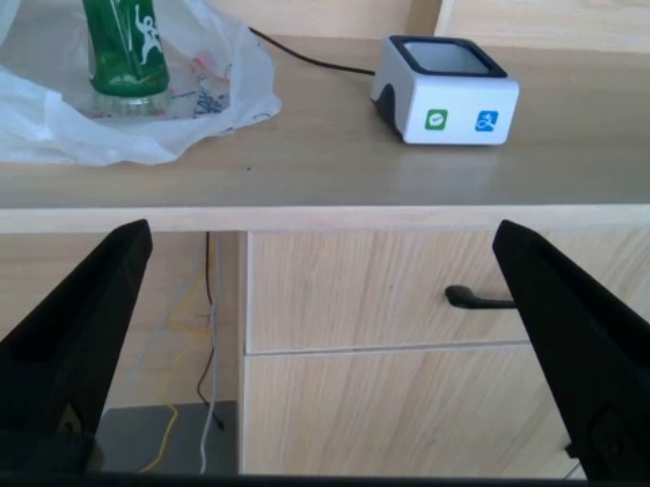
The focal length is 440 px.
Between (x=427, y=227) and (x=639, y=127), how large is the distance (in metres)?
0.287

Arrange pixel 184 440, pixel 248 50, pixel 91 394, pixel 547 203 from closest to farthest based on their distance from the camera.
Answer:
pixel 91 394
pixel 547 203
pixel 248 50
pixel 184 440

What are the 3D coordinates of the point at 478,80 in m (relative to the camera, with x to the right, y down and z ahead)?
(0.124, -0.133, 0.374)

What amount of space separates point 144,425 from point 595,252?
1.029 metres

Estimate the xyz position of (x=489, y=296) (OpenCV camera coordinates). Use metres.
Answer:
(0.141, 0.047, 0.395)

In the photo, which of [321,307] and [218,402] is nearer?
[321,307]

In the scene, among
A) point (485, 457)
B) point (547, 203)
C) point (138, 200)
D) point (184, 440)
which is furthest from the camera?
point (184, 440)

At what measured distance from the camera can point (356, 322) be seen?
38.7cm

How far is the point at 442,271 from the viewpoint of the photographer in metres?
0.368

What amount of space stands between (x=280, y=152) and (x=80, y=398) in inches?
11.22

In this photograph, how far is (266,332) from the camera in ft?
1.220

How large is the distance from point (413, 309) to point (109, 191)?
10.23 inches

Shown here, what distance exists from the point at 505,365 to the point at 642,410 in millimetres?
418

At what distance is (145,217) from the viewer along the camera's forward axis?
28.2cm

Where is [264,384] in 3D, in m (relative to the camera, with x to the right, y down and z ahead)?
(-0.057, 0.131, 0.407)

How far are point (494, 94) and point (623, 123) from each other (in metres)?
0.177

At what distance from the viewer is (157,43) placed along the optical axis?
37.4cm

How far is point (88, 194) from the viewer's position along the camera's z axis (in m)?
0.282

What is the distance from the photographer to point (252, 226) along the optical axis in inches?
11.82

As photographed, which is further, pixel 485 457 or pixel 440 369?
pixel 485 457

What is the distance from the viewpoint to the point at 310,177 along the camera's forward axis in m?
0.323

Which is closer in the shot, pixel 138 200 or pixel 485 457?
pixel 138 200

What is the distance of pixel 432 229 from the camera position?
13.19 inches
